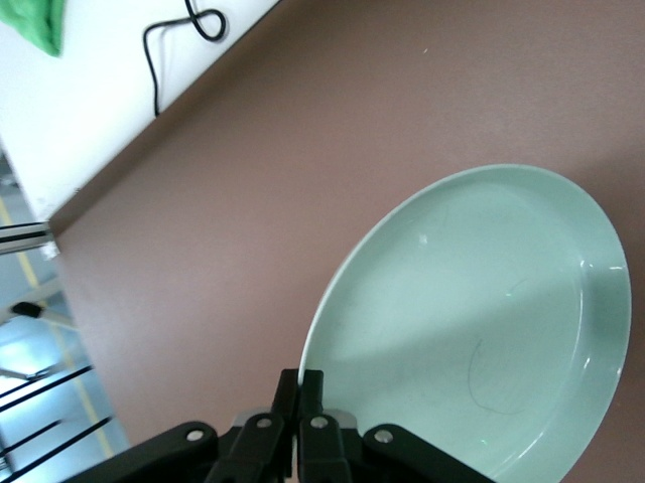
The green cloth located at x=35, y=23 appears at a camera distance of 58 cm.
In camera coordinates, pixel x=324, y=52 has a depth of 39 cm.
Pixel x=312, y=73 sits 41 cm from the camera.
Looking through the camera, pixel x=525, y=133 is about 32 cm away.
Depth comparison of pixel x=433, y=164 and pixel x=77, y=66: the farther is pixel x=77, y=66.
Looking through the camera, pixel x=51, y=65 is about 63 cm away.
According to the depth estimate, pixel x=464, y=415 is 20 cm from the camera.
